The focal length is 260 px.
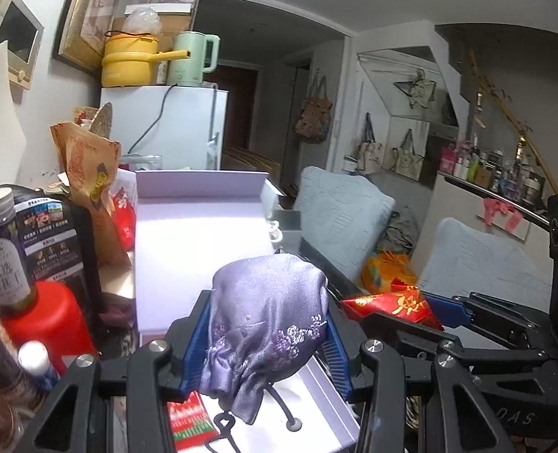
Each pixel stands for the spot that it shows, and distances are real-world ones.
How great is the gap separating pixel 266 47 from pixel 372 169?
1880mm

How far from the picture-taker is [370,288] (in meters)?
1.492

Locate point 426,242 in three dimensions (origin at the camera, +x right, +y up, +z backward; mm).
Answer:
(1079, -109, -1643)

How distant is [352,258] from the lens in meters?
0.753

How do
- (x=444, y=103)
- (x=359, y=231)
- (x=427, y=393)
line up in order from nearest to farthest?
(x=427, y=393)
(x=359, y=231)
(x=444, y=103)

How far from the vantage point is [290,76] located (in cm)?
294.9

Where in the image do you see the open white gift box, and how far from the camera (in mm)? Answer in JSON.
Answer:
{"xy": [197, 249], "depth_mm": 375}

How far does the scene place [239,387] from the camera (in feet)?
0.264

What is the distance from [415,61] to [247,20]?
165.0cm

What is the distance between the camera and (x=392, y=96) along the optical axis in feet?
6.671

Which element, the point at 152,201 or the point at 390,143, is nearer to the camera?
the point at 152,201

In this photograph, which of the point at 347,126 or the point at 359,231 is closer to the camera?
the point at 359,231

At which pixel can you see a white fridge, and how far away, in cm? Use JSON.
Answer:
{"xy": [181, 128], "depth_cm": 88.1}

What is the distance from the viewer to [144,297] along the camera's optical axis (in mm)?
310

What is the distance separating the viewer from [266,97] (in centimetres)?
346.1

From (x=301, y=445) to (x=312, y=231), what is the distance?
0.738 metres

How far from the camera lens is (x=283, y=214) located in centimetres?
55.0

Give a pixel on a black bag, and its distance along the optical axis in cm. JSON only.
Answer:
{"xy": [52, 232], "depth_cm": 22.5}

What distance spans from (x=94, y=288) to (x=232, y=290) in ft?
1.084

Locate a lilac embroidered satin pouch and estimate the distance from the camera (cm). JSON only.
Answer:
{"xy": [264, 323], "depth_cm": 8.8}

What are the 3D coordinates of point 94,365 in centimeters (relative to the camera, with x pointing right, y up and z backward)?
(-5.9, -4.5, -5.7)

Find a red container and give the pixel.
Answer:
(47, 323)
